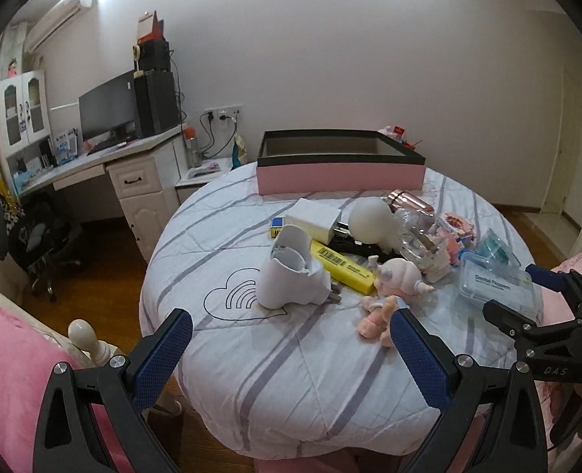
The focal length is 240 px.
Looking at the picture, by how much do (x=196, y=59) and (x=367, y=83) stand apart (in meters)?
1.076

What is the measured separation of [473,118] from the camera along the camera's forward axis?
4.262 feet

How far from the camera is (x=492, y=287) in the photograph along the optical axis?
5.79 inches

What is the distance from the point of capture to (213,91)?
1223mm

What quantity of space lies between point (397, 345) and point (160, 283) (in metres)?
0.214

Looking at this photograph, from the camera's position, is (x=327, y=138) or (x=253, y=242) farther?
(x=327, y=138)

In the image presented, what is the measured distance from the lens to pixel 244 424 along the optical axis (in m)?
0.133

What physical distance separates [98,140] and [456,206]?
2.013 m

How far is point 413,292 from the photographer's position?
0.164 metres

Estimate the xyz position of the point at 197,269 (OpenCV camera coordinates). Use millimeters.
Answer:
(-93, 32, 224)

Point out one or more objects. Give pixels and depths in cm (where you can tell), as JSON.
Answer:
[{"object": "monitor", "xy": [109, 110], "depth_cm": 104.0}, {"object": "white bulb", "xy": [372, 224], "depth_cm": 21.6}, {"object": "copper-coloured cup", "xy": [411, 203], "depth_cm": 25.6}, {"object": "yellow marker", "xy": [343, 267], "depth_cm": 20.6}, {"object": "white charger block", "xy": [312, 220], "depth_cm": 23.6}, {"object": "small doll", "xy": [391, 292]}]

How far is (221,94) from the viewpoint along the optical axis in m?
1.243

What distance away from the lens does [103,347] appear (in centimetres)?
35.4

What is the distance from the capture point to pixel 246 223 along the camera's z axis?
28.9 centimetres

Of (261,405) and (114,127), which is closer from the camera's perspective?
(261,405)

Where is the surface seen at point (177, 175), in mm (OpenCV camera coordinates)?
(-639, -346, 1216)

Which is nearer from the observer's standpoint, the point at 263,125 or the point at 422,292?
the point at 422,292

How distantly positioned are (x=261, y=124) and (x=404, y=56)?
3.534ft
